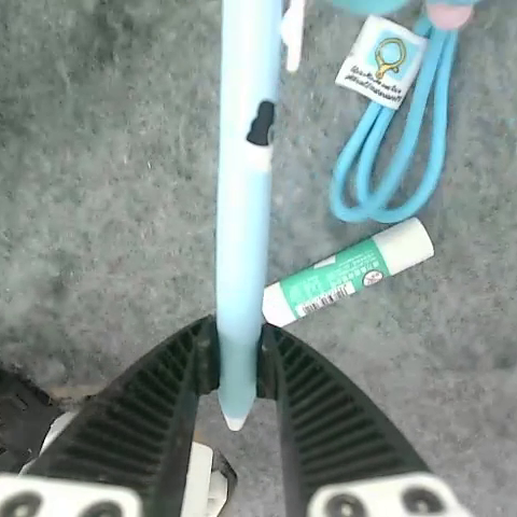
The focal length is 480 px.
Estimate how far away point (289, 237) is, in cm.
22.6
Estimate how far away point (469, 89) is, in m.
0.208
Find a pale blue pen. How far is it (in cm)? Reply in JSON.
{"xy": [243, 162], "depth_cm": 9.7}
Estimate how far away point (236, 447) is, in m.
0.262
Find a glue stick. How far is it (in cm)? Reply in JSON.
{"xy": [351, 282], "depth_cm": 21.5}
